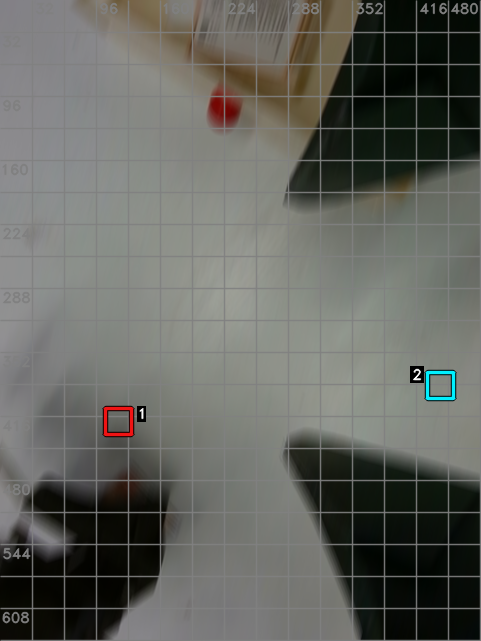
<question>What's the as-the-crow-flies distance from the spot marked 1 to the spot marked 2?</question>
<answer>25.0 cm</answer>
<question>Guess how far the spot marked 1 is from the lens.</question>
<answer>33.0 cm</answer>
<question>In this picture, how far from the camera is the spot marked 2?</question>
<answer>27.0 cm</answer>
